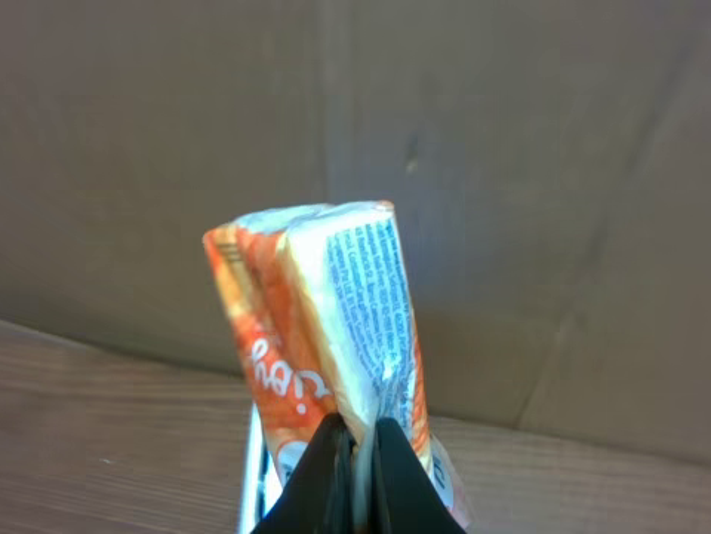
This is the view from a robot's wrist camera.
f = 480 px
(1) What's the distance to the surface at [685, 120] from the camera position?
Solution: Maybe 20.0 cm.
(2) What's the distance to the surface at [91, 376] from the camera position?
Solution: Maybe 41.3 cm.
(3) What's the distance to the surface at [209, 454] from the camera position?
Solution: Maybe 36.0 cm.
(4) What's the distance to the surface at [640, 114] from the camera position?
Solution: Maybe 20.3 cm.
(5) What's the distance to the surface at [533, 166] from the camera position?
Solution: Maybe 23.2 cm.
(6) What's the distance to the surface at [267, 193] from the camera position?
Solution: Maybe 28.2 cm.
